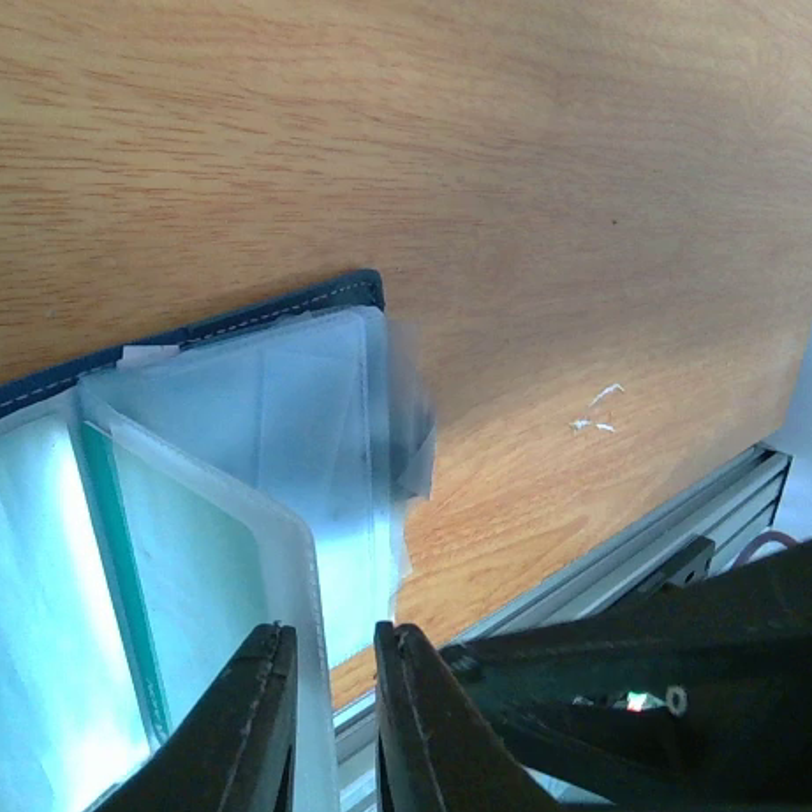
Question: Lateral offset direction of the teal credit card at pixel (154, 583) relative to the TCP: left or right?
Answer: Left

Question: In gripper-forward terms, how far away is the teal credit card at pixel (154, 583) from the tips? (in cm) Roughly is fine.
Answer: 4 centimetres

